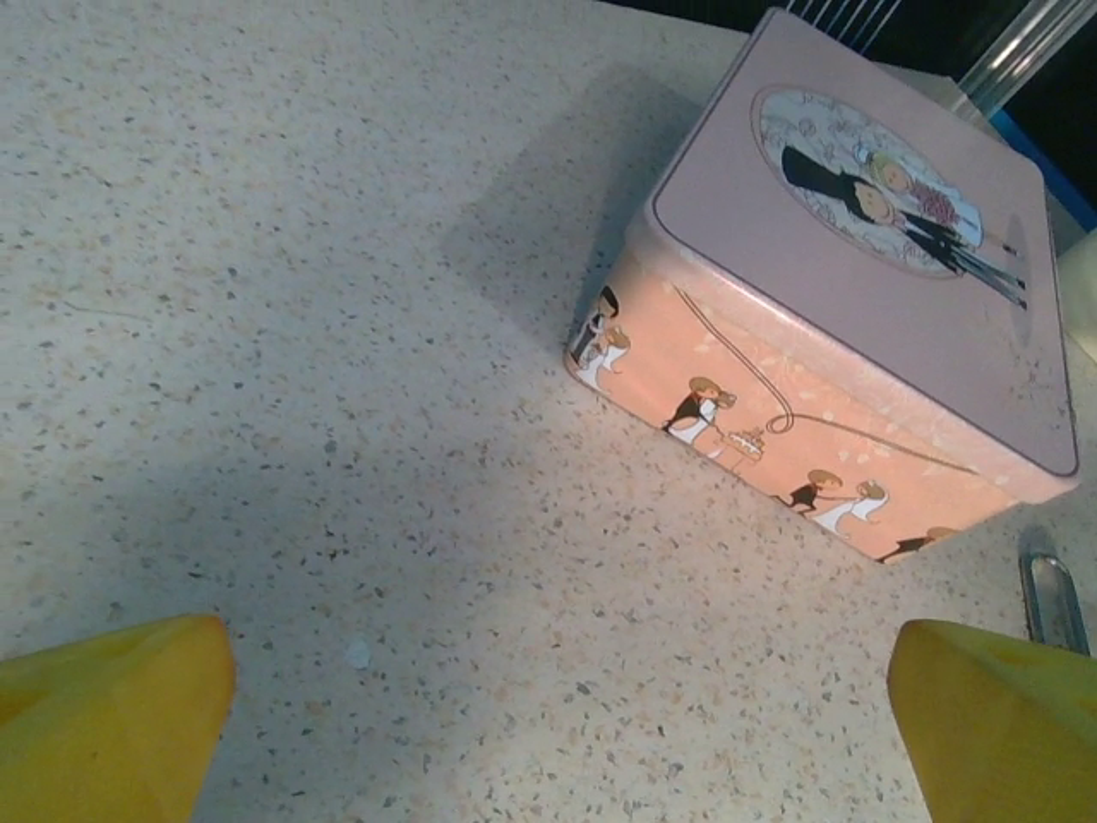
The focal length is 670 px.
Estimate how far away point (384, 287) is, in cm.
27.8
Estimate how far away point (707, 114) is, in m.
0.273
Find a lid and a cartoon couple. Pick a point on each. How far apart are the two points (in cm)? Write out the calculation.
Lid: pixel (851, 201), depth ≈ 27.4 cm
Cartoon couple: pixel (947, 227), depth ≈ 29.3 cm
Gap across the image ≈ 5.2 cm
Depth gap = 29.3 - 27.4 = 1.9 cm
Distance = √(gap across the image² + depth gap²) = √(5.2² + 1.9²) = 5.5 cm
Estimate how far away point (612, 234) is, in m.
0.348
